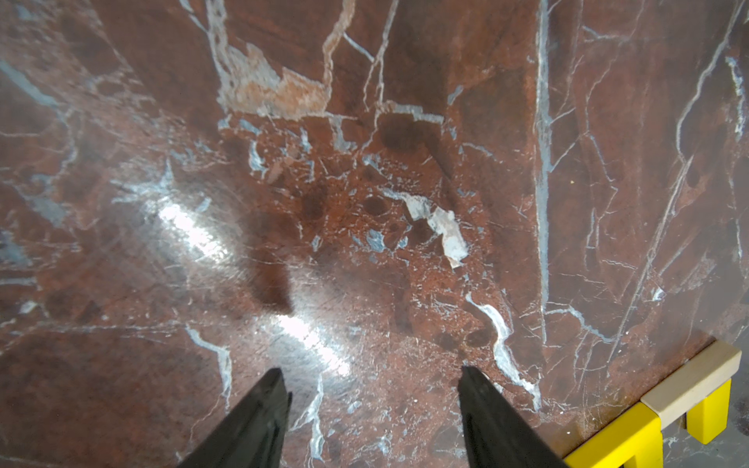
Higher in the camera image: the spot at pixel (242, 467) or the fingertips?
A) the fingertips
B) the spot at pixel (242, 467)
A
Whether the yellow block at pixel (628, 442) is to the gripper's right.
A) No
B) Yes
B
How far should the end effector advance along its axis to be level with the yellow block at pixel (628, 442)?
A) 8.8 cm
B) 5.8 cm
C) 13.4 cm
B
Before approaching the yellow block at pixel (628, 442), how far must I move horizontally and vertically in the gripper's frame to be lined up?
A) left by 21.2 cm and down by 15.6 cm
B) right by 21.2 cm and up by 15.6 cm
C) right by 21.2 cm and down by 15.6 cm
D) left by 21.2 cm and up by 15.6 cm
C
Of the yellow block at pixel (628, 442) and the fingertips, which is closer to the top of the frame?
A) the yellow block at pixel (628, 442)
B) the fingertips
B
